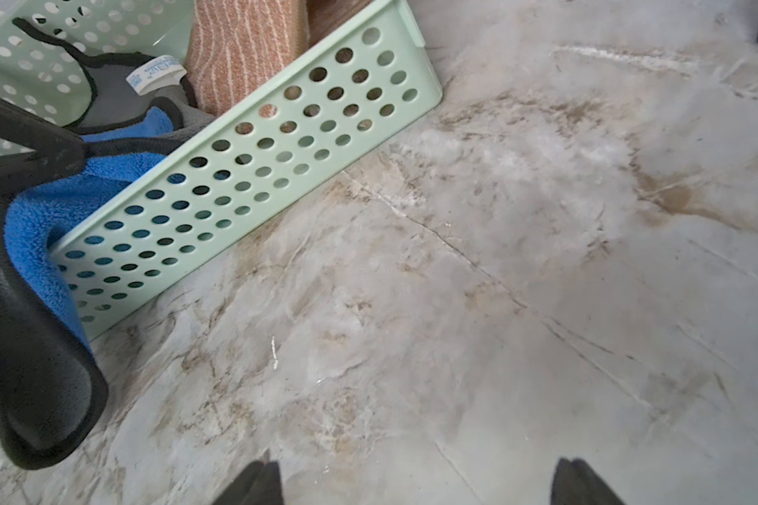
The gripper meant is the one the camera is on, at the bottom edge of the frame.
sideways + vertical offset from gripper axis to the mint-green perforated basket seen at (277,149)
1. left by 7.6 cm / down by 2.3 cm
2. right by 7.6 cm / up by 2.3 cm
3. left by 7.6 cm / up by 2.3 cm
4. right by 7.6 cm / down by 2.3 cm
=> 3
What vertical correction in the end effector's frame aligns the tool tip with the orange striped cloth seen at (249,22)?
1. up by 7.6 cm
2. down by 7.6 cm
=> 1
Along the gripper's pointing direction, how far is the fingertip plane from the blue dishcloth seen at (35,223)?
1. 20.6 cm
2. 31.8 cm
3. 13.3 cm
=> 3
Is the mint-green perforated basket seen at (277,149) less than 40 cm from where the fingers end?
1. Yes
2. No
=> 1
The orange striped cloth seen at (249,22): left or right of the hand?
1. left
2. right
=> 1
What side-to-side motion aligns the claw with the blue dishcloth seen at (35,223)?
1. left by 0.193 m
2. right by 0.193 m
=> 1
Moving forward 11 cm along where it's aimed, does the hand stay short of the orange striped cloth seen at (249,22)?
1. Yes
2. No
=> 1
